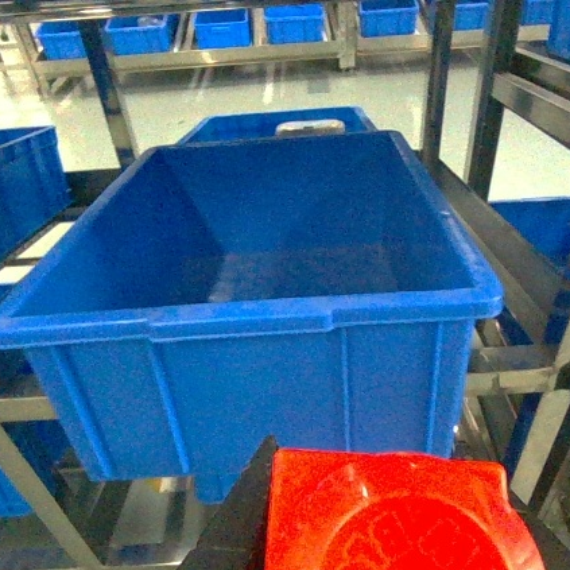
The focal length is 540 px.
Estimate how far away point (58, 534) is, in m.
0.782
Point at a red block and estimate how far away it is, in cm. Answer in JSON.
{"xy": [392, 547], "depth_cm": 6.4}
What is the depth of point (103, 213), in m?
0.539
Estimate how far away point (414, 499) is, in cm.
6.8
